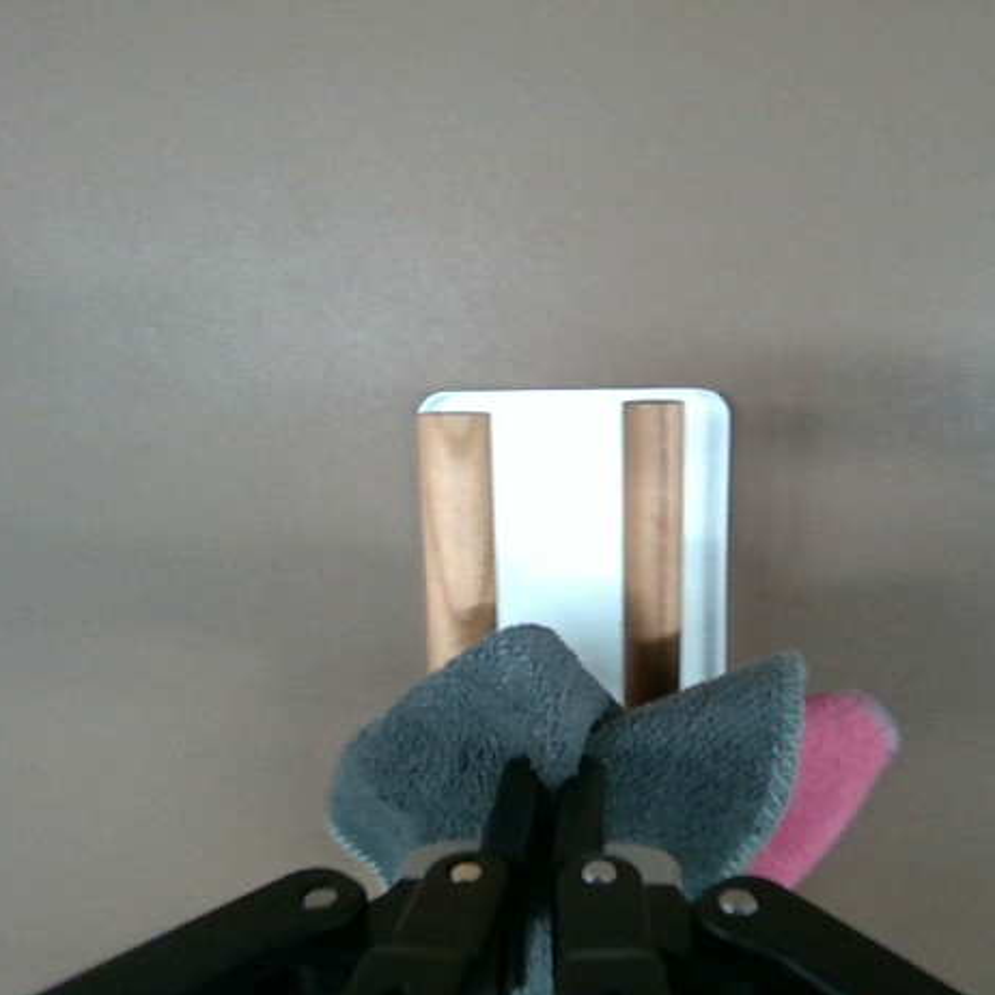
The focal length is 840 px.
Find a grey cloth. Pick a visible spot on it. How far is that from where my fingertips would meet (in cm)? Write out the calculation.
Where the fingertips would meet: pixel (553, 841), depth ~ 16.4 cm
Grey cloth: pixel (701, 763), depth ~ 16.4 cm
Ahead = object depth - fingertip depth = 16.4 - 16.4 = 0.0 cm
Right of the fingertips ~ 2.9 cm
Down from the fingertips ~ -1.5 cm
Distance = sqrt(ahead**2 + right**2 + down**2) = sqrt(0.0**2 + 2.9**2 + (-1.5)**2) = 3.3 cm
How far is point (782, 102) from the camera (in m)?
0.268
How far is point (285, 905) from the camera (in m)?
0.109
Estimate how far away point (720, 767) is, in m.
0.164
